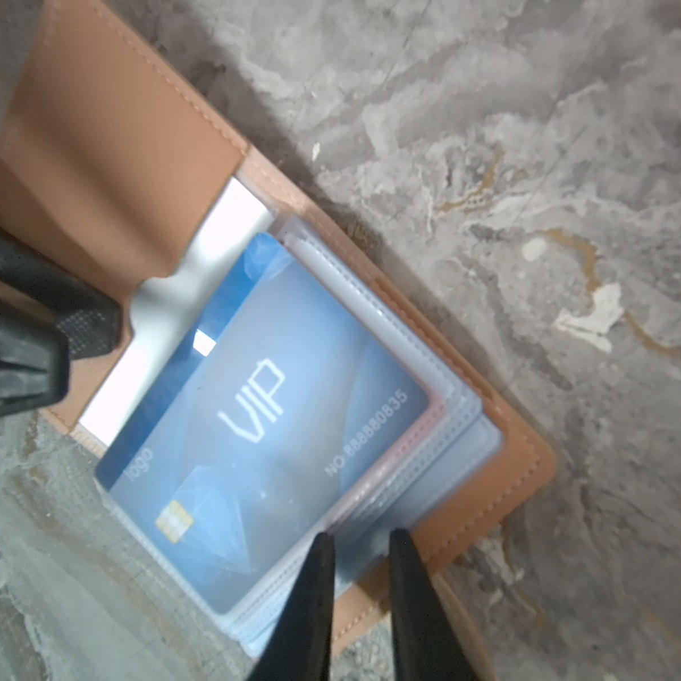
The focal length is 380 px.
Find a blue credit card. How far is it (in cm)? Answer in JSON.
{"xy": [280, 400], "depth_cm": 9.2}
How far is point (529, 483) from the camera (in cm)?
8.6
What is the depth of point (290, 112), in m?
0.10
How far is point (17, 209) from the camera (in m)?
0.11
